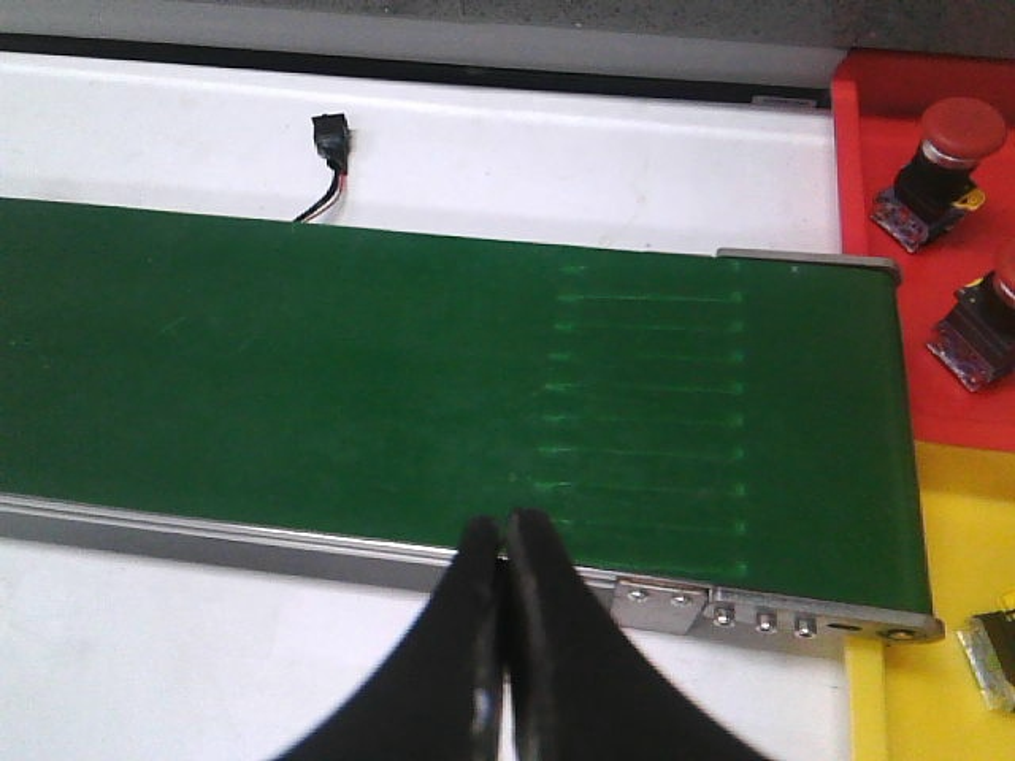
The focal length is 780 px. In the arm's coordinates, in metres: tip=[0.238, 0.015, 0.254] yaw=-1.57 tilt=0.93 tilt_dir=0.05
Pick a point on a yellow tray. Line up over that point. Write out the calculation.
Yellow tray: at (917, 709)
Spot straight below the gripper: (559, 737)
Offset right in the image: about 0.142 m
Offset up in the image: about 0.016 m
Image right, in the arm's axes = (cos(yaw), sin(yaw)) = (cos(-1.57), sin(-1.57)) = (0.001, -1.000)
Image up, in the arm's axes = (-sin(yaw), cos(yaw)) = (1.000, 0.001)
Move = offset right * image right + offset up * image up = 0.142 * (0.001, -1.000) + 0.016 * (1.000, 0.001) = (0.016, -0.142) m
Target = tip + move = (0.238, 0.015) + (0.016, -0.142) = (0.254, -0.127) m
Distance to move = sqrt(0.016^2 + (-0.142)^2) = 0.143 m
Already lined up (within 0.02 m)? 0.143 >= 0.02, so no
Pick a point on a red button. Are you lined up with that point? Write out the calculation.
Red button: at (963, 127)
Spot straight below the gripper: (559, 737)
Offset right in the image: about 0.200 m
Offset up in the image: about 0.252 m
Image right, in the arm's axes = (cos(yaw), sin(yaw)) = (cos(-1.57), sin(-1.57)) = (0.001, -1.000)
Image up, in the arm's axes = (-sin(yaw), cos(yaw)) = (1.000, 0.001)
Move = offset right * image right + offset up * image up = 0.200 * (0.001, -1.000) + 0.252 * (1.000, 0.001) = (0.252, -0.200) m
Target = tip + move = (0.238, 0.015) + (0.252, -0.200) = (0.490, -0.185) m
Distance to move = sqrt(0.252^2 + (-0.200)^2) = 0.322 m
Lined up (within 0.02 m)? 0.322 >= 0.02, so no
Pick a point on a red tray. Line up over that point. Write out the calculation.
Red tray: at (882, 91)
Spot straight below the gripper: (559, 737)
Offset right in the image: about 0.202 m
Offset up in the image: about 0.341 m
Image right, in the arm's axes = (cos(yaw), sin(yaw)) = (cos(-1.57), sin(-1.57)) = (0.001, -1.000)
Image up, in the arm's axes = (-sin(yaw), cos(yaw)) = (1.000, 0.001)
Move = offset right * image right + offset up * image up = 0.202 * (0.001, -1.000) + 0.341 * (1.000, 0.001) = (0.341, -0.202) m
Target = tip + move = (0.238, 0.015) + (0.341, -0.202) = (0.579, -0.187) m
Distance to move = sqrt(0.341^2 + (-0.202)^2) = 0.396 m
Already lined up (within 0.02 m)? 0.396 >= 0.02, so no
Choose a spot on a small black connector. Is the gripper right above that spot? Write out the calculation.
Small black connector: at (333, 138)
Spot straight below the gripper: (559, 737)
Offset right in the image: about -0.122 m
Offset up in the image: about 0.337 m
Image right, in the arm's axes = (cos(yaw), sin(yaw)) = (cos(-1.57), sin(-1.57)) = (0.001, -1.000)
Image up, in the arm's axes = (-sin(yaw), cos(yaw)) = (1.000, 0.001)
Move = offset right * image right + offset up * image up = -0.122 * (0.001, -1.000) + 0.337 * (1.000, 0.001) = (0.337, 0.122) m
Target = tip + move = (0.238, 0.015) + (0.337, 0.122) = (0.575, 0.137) m
Distance to move = sqrt(0.337^2 + 0.122^2) = 0.358 m
Lined up (within 0.02 m)? 0.358 >= 0.02, so no
